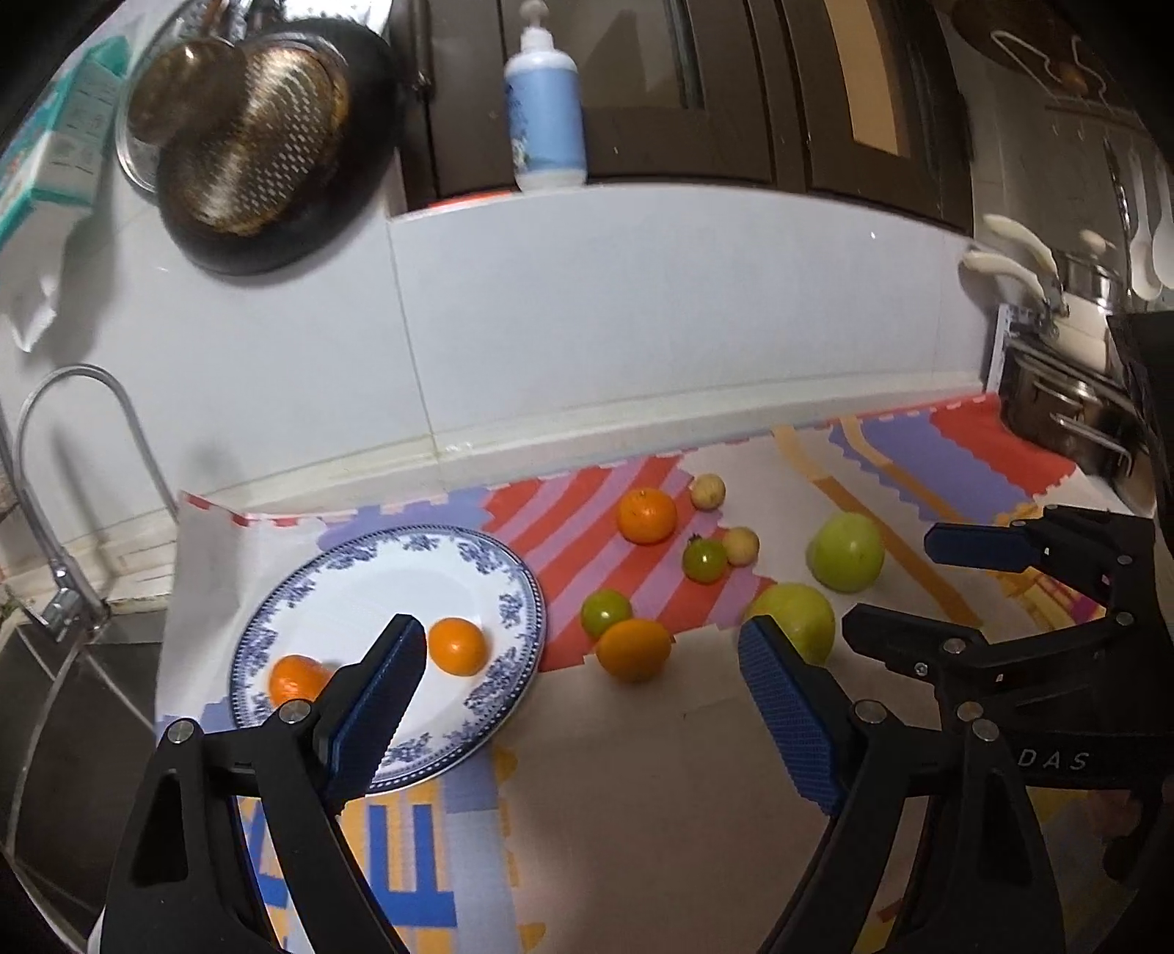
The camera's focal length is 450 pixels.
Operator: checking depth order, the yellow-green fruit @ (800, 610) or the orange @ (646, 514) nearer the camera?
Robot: The closer one is the yellow-green fruit.
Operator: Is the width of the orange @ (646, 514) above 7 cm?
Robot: No.
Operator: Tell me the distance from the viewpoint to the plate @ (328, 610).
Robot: The camera is 279 mm from the plate @ (328, 610).
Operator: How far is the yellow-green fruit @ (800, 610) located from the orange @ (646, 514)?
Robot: Straight line: 133 mm.
